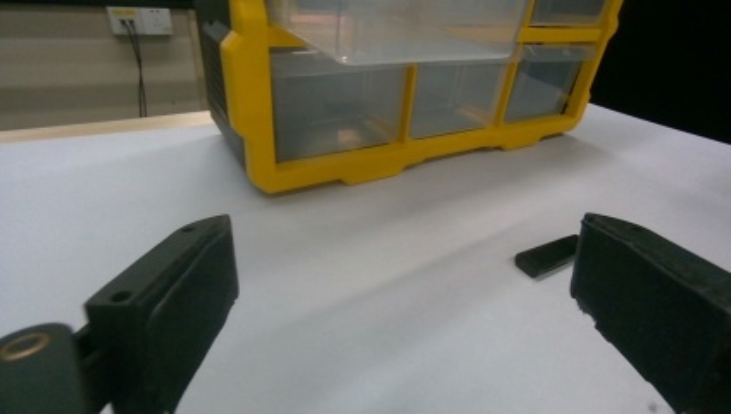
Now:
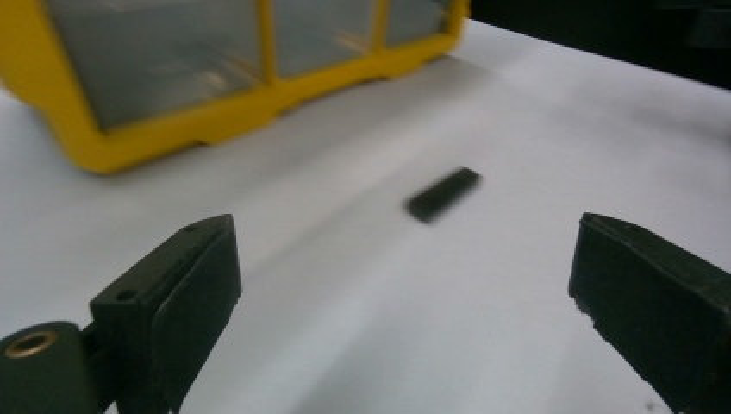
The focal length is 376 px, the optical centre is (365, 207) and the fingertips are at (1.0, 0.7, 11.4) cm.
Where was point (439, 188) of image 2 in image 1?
[549, 250]
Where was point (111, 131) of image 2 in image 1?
[281, 164]
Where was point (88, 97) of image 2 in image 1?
[274, 136]
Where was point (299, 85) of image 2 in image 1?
[426, 145]
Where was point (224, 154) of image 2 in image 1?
[359, 194]
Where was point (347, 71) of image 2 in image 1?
[469, 139]
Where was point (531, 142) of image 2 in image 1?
[649, 222]
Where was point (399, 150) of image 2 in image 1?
[512, 212]
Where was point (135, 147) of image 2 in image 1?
[295, 178]
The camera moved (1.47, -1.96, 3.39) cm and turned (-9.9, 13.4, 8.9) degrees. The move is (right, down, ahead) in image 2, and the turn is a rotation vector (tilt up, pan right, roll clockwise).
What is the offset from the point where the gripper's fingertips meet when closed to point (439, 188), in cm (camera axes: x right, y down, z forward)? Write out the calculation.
In image 1: (549, 250)
Lens distortion: small
With the camera's turn undone = (549, 250) rotated by (9.9, -13.4, -8.9) degrees = (449, 164)
Shift in y = 164 − 188 = -24 px
Pixels from centre = 164 − 207 = -43 px
Depth = (focal length × move down − pixels from centre × move ahead) / shift = (376 × (-1.96) − (-43) × 3.39) / (-24) = (-736.96 − (-145.77)) / (-24) = -591.19 / (-24) = 24.6 cm
Right of the camera = (x − centre x) × depth / focal length = (439 − 365) × 24.6 / 376 = 4.8 cm
Down from the camera = (y − centre y) × depth / focal length = (188 − 207) × 24.6 / 376 = -1.2 cm
Offset = (right, down, depth) − fingertips = (4.8, -1.2, 24.6) − (1.0, 0.7, 11.4) = (3.8, -1.9, 13.2) cm
Between the fingers? no
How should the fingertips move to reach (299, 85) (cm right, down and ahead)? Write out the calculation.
In image 1: (426, 145)
Lens distortion: small
With the camera's turn undone = (426, 145) rotated by (9.9, -13.4, -8.9) degrees = (322, 74)
Shift in x = 322 − 299 = 23 px
Pixels from centre = 322 − 365 = -43 px
Depth = (focal length × move right − pixels from centre × move ahead) / shift = (376 × 1.47 − (-43) × 3.39) / 23 = (552.72 − (-145.77)) / 23 = 698.49 / 23 = 30.4 cm
Right of the camera = (x − centre x) × depth / focal length = (299 − 365) × 30.4 / 376 = -5.3 cm
Down from the camera = (y − centre y) × depth / focal length = (85 − 207) × 30.4 / 376 = -9.9 cm
Offset = (right, down, depth) − fingertips = (-5.3, -9.9, 30.4) − (1.0, 0.7, 11.4) = (-6.3, -10.6, 19.0) cm
Between the fingers? no
